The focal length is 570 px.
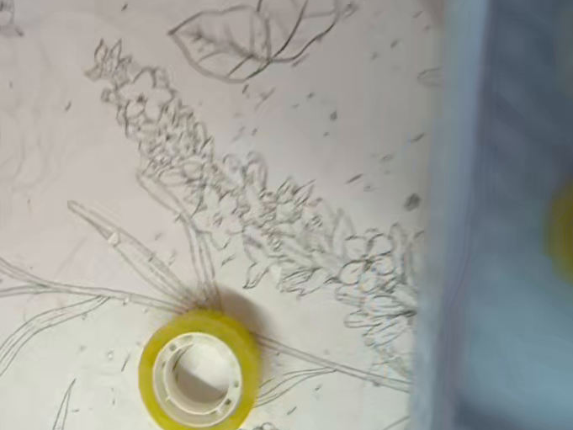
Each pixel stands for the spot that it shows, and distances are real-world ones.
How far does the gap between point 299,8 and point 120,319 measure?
13.5 cm

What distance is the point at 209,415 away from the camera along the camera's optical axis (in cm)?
21.7

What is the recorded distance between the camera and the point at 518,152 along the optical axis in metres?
0.23

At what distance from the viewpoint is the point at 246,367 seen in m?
0.21

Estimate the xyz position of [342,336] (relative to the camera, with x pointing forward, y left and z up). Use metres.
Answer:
(0.230, -0.022, -0.047)

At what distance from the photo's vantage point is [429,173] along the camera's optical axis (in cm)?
23.0

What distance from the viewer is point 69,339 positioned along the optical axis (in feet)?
0.77

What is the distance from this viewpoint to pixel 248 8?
0.764 ft

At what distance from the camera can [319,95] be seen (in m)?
0.23

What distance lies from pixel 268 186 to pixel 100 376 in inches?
4.14

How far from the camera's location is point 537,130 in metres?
0.23

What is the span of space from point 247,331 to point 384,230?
65 mm

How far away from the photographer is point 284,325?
231mm

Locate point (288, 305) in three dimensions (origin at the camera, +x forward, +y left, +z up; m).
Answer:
(0.231, 0.000, -0.035)

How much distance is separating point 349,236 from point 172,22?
105 millimetres

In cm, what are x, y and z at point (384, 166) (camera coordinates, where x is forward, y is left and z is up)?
(23.0, -3.6, 1.5)

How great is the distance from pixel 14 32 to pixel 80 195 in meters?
0.07

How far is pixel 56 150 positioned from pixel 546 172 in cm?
19.1
